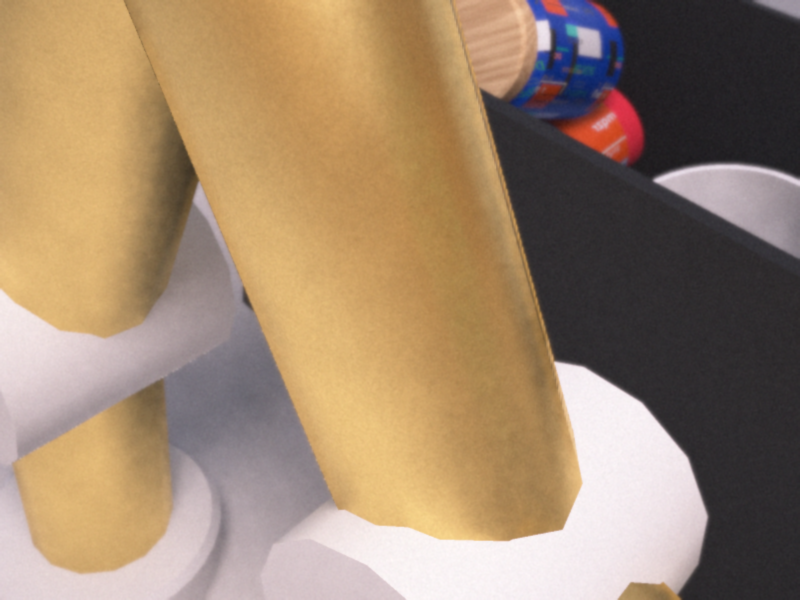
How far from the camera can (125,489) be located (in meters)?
0.33

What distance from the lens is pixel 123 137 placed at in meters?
0.20

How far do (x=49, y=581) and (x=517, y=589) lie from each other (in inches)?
10.09

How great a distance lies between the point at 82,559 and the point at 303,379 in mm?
231

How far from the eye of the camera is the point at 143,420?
1.049 ft

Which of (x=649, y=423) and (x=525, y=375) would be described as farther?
(x=649, y=423)

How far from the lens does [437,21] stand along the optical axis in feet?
0.50

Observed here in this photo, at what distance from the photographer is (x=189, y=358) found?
0.31 metres

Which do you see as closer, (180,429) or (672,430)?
(672,430)

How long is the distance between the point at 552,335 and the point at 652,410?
0.05 m

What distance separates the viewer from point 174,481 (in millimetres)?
400

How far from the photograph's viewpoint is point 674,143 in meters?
0.56

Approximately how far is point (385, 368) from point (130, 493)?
0.703ft

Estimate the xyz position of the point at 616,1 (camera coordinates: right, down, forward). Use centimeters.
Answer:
(14.5, -20.0, 55.3)

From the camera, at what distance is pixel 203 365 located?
510 mm

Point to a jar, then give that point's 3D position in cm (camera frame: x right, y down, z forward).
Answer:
[543,53], at (7.4, -12.7, 42.6)

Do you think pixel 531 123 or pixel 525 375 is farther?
pixel 531 123

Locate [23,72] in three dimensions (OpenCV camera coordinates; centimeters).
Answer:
(-8.3, -5.0, 18.2)
